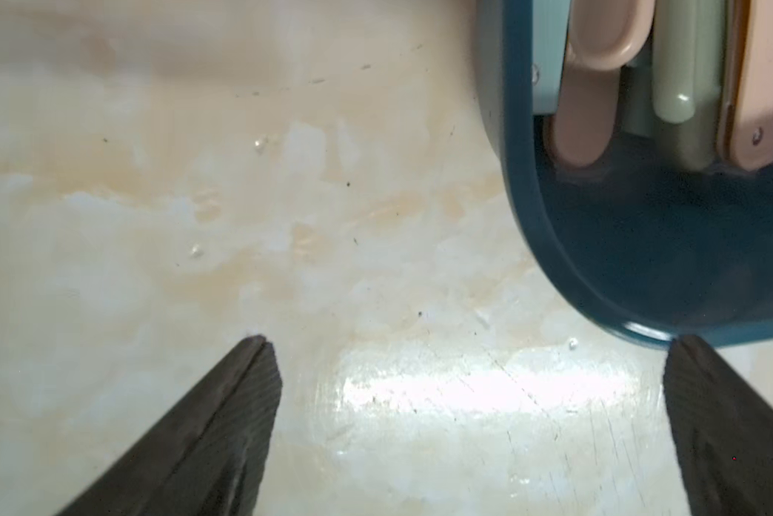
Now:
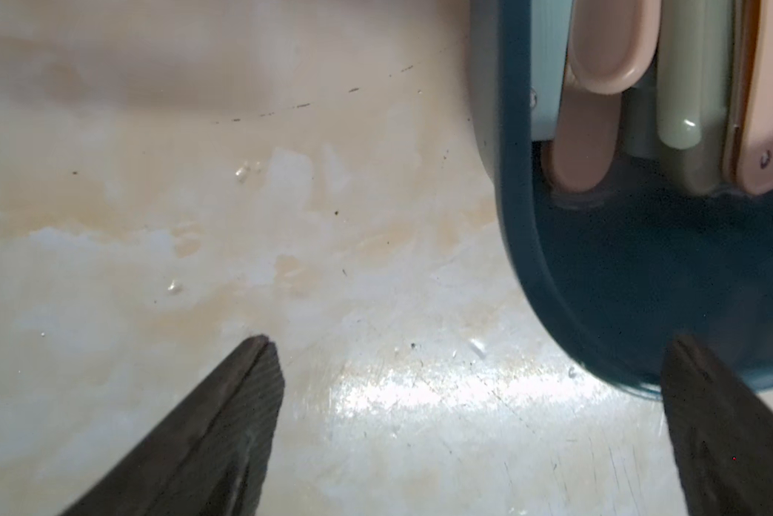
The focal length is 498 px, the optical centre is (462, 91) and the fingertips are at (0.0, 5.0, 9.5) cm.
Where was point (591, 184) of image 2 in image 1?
[591, 159]
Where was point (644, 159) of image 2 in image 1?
[641, 137]
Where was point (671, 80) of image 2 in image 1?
[666, 58]
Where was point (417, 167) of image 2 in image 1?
[425, 141]
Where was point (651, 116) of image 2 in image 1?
[647, 95]
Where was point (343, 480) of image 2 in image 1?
[352, 443]
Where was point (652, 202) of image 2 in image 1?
[650, 179]
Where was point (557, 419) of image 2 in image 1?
[558, 390]
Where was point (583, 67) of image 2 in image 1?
[583, 45]
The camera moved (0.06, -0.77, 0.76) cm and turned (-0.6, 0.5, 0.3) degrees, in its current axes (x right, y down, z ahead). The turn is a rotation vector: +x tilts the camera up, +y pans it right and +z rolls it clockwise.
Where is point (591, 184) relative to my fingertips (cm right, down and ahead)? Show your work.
Match in image 1: (591, 159)
Lens distortion: small
Corrected for the turn = (591, 159) rotated by (0.6, -0.5, -0.3) degrees = (587, 153)
Shift in y = 153 − 184 = -31 px
Pixels from centre = 153 − 91 = 62 px
Depth = (focal length × move down − pixels from centre × move ahead) / shift = (498 × (-0.77) − 62 × 0.76) / (-31) = (-383.46 − 47.12) / (-31) = -430.58 / (-31) = 13.9 cm
Right of the camera ≈ 3.6 cm
Down from the camera ≈ 2.4 cm
Offset = (right, down, depth) − fingertips = (3.6, 2.4, 13.9) − (0.0, 5.0, 9.5) = (3.6, -2.6, 4.4) cm
If I closed now, would that point be between the fingertips? no
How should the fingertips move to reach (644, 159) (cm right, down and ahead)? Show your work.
Match in image 1: (641, 137)
Lens distortion: small
Corrected for the turn = (641, 137) rotated by (0.6, -0.5, -0.3) degrees = (636, 131)
Shift in y = 131 − 159 = -28 px
Pixels from centre = 131 − 91 = 40 px
Depth = (focal length × move down − pixels from centre × move ahead) / shift = (498 × (-0.77) − 40 × 0.76) / (-28) = (-383.46 − 30.4) / (-28) = -413.86 / (-28) = 14.8 cm
Right of the camera = (x − centre x) × depth / focal length = (644 − 462) × 14.8 / 498 = 5.4 cm
Down from the camera = (y − centre y) × depth / focal length = (159 − 91) × 14.8 / 498 = 2.0 cm
Offset = (right, down, depth) − fingertips = (5.4, 2.0, 14.8) − (0.0, 5.0, 9.5) = (5.4, -3.0, 5.3) cm
If I closed now, would that point be between the fingertips? no
